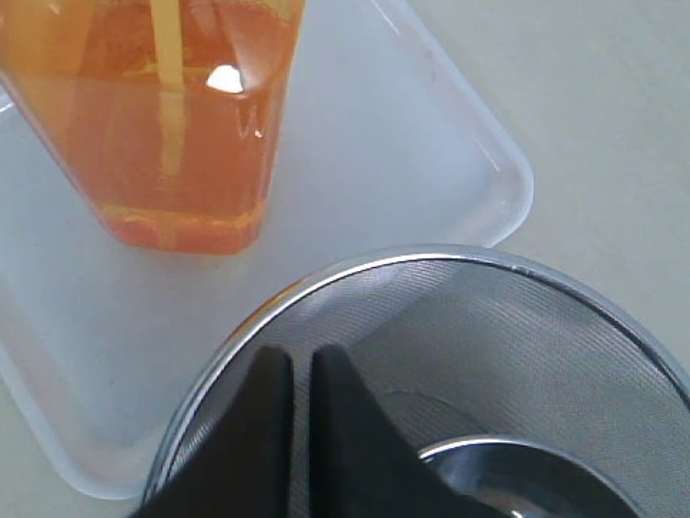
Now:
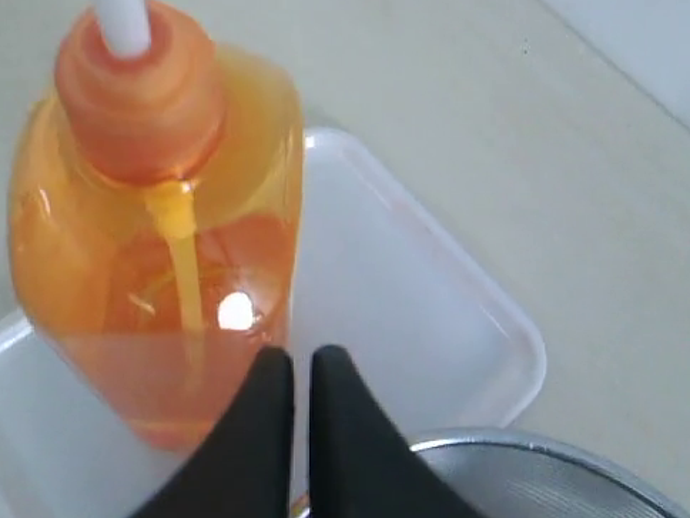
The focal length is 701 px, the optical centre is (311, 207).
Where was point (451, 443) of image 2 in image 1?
[436, 257]
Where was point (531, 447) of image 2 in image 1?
[513, 268]
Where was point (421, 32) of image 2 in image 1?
out of view
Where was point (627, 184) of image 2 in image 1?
[643, 25]
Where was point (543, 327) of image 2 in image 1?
[534, 163]
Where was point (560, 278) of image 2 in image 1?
[558, 116]
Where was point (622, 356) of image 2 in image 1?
[608, 198]
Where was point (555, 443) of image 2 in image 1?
[537, 266]
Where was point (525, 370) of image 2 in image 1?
[509, 203]
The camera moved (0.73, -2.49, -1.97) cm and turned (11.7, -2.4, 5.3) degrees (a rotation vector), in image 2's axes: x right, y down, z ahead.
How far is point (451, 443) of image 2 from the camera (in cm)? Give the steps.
Same point in image 1: (436, 257)
Lens distortion: small
With the camera's turn undone = (436, 257) rotated by (-11.7, 2.4, -5.3) degrees = (483, 392)
Shift in y = 392 - 443 = -51 px
Pixels from centre = 392 - 207 = 185 px
Depth = (focal length * move down - pixels from centre * move ahead) / shift = (701 * (-2.49) - 185 * (-1.97)) / (-51) = (-1745.49 - (-364.45)) / (-51) = -1381.04 / (-51) = 27.1 cm
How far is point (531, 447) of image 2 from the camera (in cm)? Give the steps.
Same point in image 1: (513, 268)
Lens distortion: small
With the camera's turn undone = (513, 268) rotated by (-11.7, 2.4, -5.3) degrees = (565, 397)
Shift in y = 397 - 447 = -50 px
Pixels from centre = 397 - 207 = 190 px
Depth = (focal length * move down - pixels from centre * move ahead) / shift = (701 * (-2.49) - 190 * (-1.97)) / (-50) = (-1745.49 - (-374.3)) / (-50) = -1371.19 / (-50) = 27.4 cm
